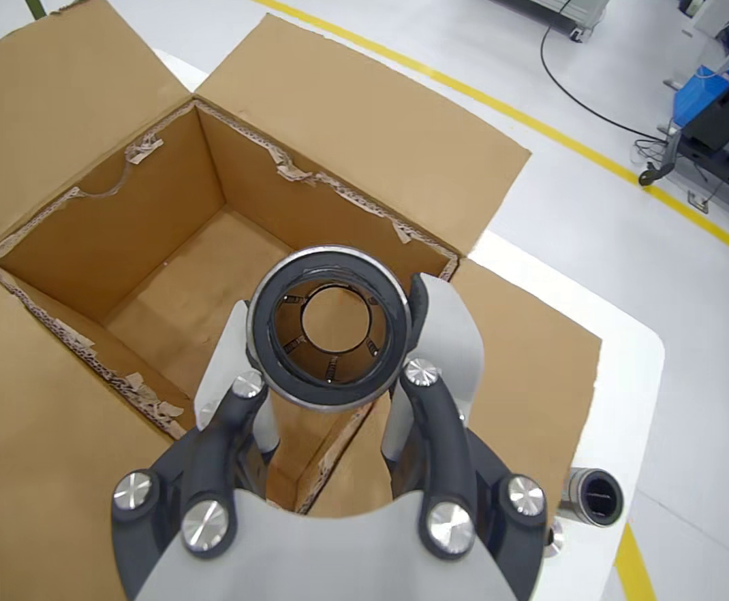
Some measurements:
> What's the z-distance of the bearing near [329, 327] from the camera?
approximately 15.1 in
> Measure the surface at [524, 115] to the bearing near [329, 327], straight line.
approximately 74.6 in
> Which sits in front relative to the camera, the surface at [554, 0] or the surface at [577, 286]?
the surface at [577, 286]
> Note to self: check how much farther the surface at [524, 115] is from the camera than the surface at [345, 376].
approximately 63.8 in
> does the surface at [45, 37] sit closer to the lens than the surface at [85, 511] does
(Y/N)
N
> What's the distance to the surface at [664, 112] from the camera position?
approximately 78.5 in
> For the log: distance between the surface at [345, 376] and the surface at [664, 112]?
approximately 115.9 in
